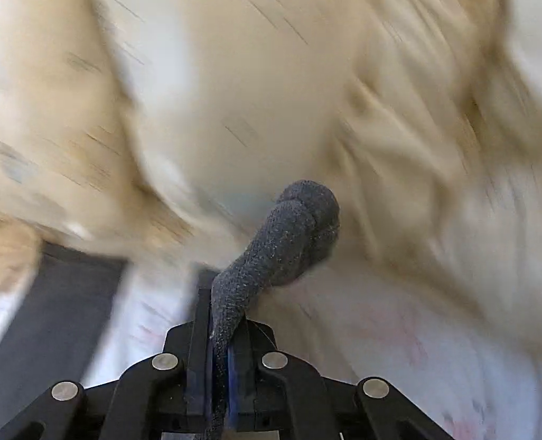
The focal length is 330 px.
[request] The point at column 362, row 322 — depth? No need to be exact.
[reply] About 246 mm
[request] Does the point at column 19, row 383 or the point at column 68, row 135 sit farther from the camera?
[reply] The point at column 19, row 383
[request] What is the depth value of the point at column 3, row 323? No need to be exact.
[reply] About 376 mm
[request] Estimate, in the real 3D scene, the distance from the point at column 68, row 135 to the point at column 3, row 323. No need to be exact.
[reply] About 382 mm
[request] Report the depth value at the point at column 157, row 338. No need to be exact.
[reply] About 296 mm
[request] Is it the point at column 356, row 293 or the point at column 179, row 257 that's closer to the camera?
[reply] The point at column 356, row 293
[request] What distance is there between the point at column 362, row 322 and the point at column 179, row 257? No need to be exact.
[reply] About 208 mm
